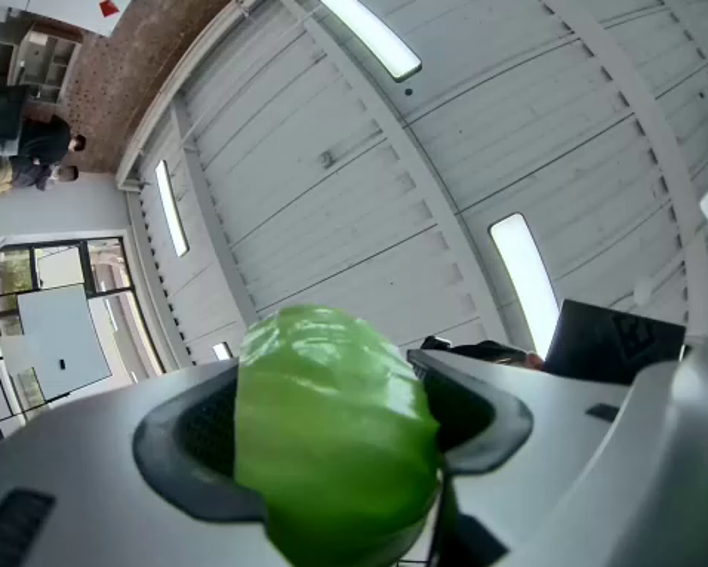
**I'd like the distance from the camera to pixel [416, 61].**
around 0.91 m

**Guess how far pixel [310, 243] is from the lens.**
around 1.82 m

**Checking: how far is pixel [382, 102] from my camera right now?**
around 1.17 m

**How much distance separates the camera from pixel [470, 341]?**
around 1.60 m

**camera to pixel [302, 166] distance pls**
around 1.67 m

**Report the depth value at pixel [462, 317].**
around 1.58 m

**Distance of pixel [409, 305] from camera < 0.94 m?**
no

